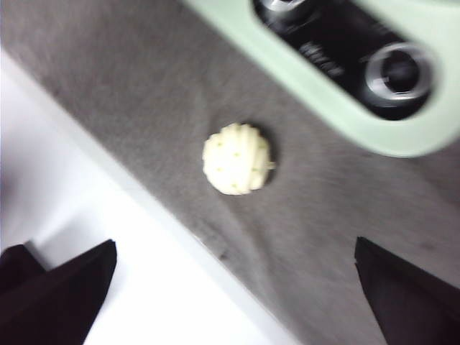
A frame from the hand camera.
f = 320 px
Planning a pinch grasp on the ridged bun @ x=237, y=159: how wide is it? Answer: About 2.2 inches across.
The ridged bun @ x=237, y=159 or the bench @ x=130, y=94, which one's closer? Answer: the ridged bun
